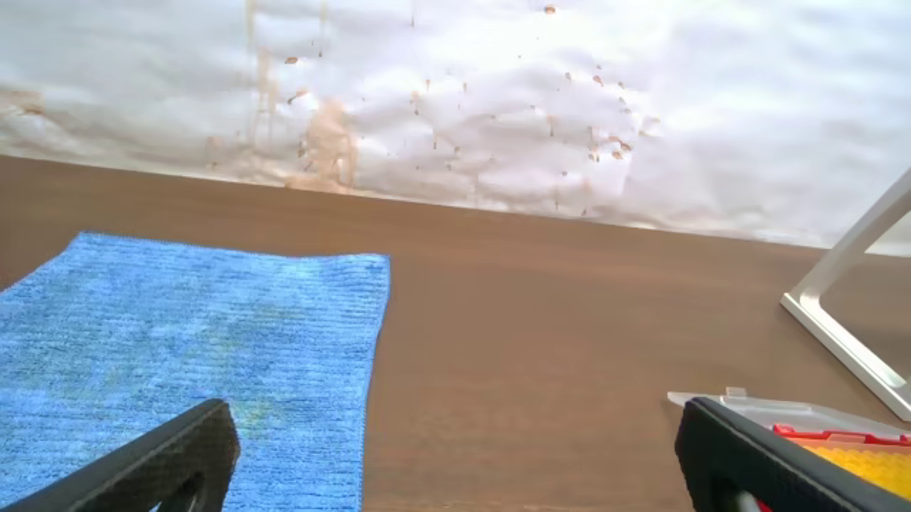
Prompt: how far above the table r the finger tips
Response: ~175 mm

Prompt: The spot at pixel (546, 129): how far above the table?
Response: ~113 mm

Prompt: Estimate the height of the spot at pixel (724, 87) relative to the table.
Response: ~191 mm

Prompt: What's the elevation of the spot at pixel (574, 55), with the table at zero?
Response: ~202 mm

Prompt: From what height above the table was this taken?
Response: ~254 mm

